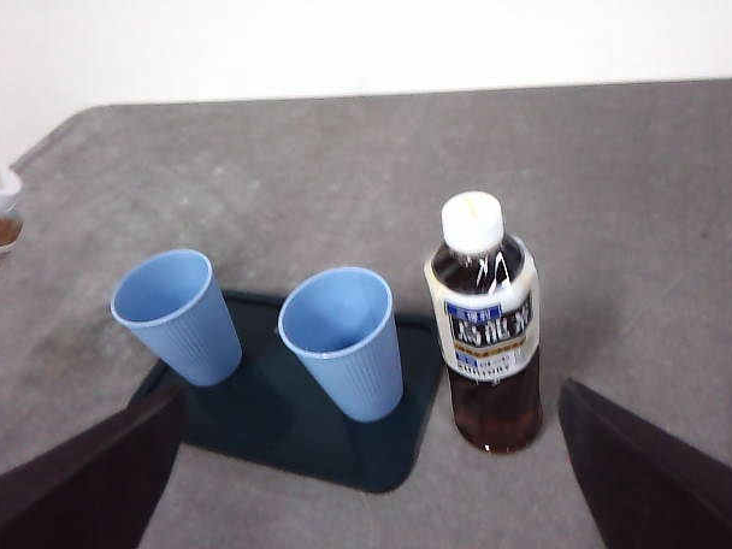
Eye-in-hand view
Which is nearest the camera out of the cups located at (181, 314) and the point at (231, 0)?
The cups located at (181, 314)
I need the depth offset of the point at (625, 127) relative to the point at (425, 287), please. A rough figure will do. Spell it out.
One hundred two millimetres
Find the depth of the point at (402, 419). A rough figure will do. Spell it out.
Four hundred twenty-eight millimetres
